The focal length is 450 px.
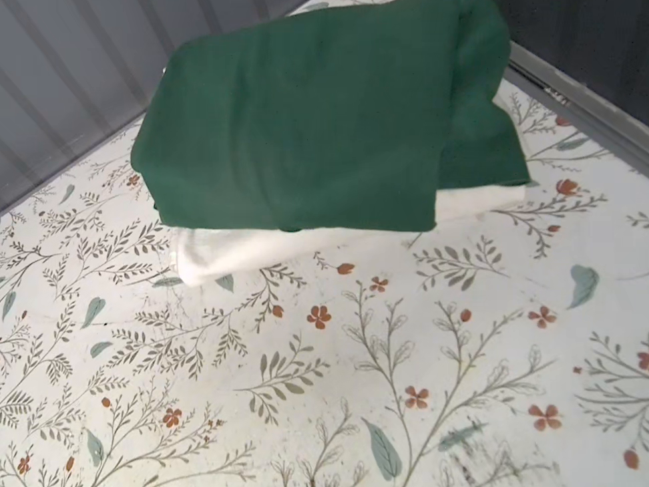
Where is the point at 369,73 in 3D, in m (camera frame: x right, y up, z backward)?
(0.026, 0.109, -0.336)

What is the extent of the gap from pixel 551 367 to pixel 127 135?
0.444m

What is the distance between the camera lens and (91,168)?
18.72 inches

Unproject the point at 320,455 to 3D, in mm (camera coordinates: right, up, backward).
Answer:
(-4, -123, -279)

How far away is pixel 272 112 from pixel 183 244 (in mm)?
119

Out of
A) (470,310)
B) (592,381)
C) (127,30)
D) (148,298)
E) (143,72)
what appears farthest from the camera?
(143,72)

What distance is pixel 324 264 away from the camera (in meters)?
0.348

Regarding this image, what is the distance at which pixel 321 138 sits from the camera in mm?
311

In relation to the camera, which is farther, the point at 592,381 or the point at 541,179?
the point at 541,179

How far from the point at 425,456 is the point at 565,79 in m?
0.327

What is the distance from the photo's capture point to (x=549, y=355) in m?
0.289

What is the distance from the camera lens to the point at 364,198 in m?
0.289

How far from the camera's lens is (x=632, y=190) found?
0.331m

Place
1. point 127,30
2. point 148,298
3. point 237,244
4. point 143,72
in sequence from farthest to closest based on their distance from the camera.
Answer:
1. point 143,72
2. point 127,30
3. point 148,298
4. point 237,244

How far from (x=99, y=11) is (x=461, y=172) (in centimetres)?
38.4

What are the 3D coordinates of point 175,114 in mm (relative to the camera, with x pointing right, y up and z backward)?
(-123, 99, -356)

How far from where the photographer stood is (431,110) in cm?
29.9

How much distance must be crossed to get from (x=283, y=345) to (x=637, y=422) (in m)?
0.189

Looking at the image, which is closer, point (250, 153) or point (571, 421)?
point (571, 421)

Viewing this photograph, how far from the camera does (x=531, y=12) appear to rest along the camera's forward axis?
44.4 cm

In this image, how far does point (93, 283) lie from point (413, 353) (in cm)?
28.7

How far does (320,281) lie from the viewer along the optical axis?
1.120 feet

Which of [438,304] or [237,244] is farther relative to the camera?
[237,244]
